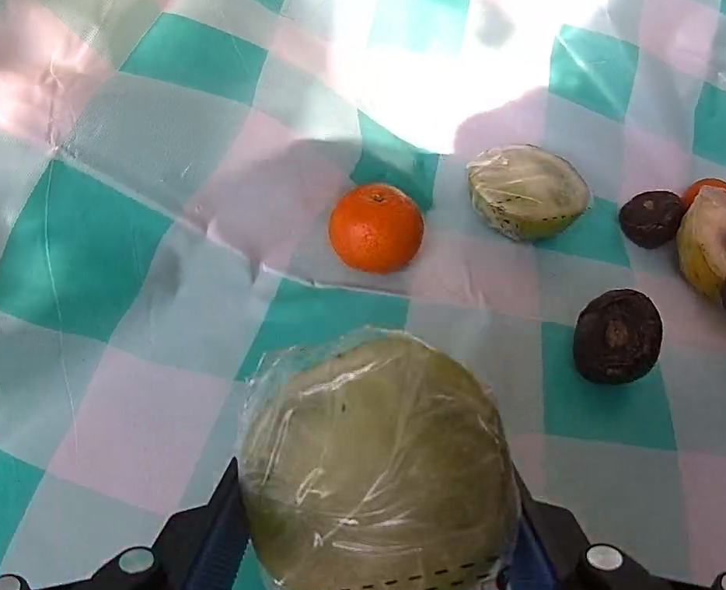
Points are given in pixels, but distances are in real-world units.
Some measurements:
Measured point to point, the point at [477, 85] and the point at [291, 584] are 27.0 centimetres apart.
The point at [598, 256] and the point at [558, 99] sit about 10.4 centimetres from each other.
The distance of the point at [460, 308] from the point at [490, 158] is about 8.8 centimetres.
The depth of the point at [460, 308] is 19.9 centimetres.
